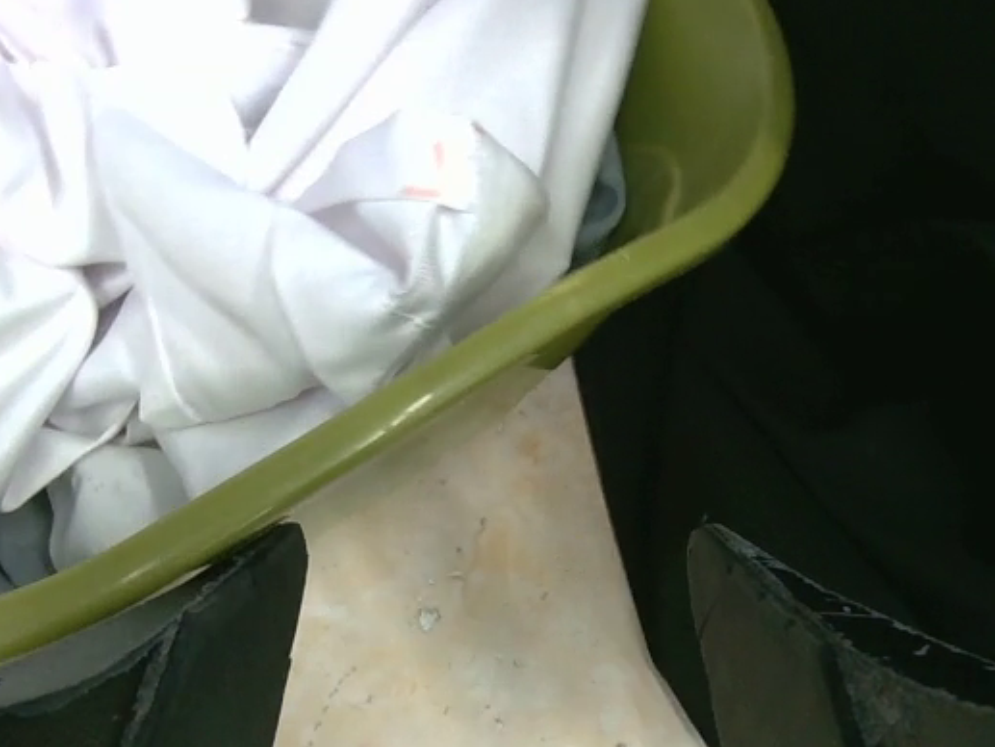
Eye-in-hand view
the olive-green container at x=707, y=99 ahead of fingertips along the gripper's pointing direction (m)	0.13
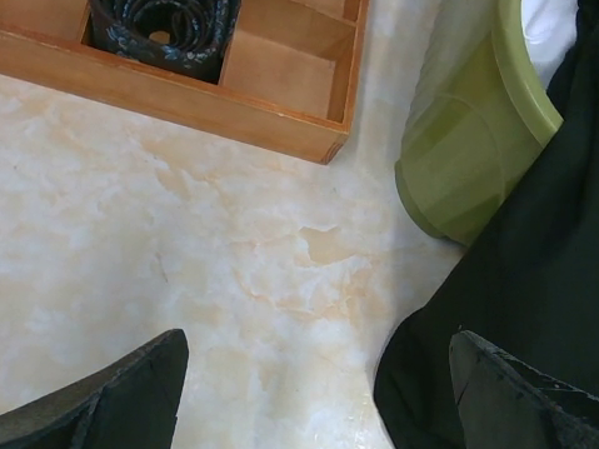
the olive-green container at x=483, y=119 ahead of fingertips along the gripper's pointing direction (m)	0.15
